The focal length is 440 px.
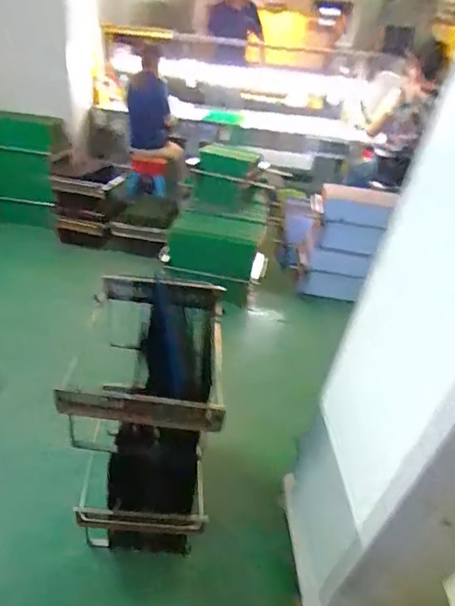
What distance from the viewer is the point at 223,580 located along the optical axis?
4.904 feet

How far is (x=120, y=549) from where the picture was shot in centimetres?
137.0

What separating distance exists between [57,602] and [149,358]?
0.998 metres

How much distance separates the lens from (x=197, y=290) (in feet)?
5.528

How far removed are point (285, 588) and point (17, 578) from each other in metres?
0.993

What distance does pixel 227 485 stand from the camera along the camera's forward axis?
1.867m

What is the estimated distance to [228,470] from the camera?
1.932 m

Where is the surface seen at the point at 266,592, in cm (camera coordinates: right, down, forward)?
(15.8, 106.3, 144.0)

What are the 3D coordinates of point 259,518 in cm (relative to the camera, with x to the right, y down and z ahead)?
(13.8, 89.4, 169.3)

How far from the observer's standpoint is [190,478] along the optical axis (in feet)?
4.027

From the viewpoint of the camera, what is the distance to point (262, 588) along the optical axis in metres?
1.456

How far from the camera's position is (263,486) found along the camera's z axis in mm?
1821

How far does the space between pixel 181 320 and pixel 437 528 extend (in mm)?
1068

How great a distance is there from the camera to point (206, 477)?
1.912m

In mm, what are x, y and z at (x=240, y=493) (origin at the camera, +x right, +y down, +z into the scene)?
(62, 841, 1824)
